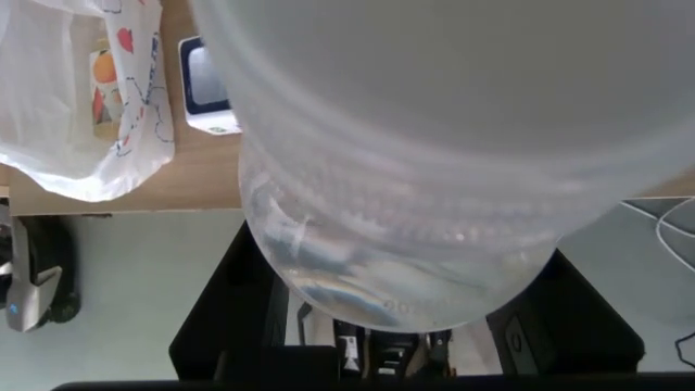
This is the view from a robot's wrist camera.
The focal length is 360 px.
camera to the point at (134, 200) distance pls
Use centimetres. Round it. About 57 centimetres
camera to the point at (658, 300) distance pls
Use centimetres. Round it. About 87 centimetres
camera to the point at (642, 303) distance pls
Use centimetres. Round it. About 89 centimetres
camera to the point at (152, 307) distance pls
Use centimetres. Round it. About 161 centimetres
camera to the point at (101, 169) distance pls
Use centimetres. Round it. About 41 centimetres
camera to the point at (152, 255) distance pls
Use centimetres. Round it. About 163 centimetres
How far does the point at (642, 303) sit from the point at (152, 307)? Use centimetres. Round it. About 179 centimetres
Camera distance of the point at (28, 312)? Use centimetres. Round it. About 162 centimetres
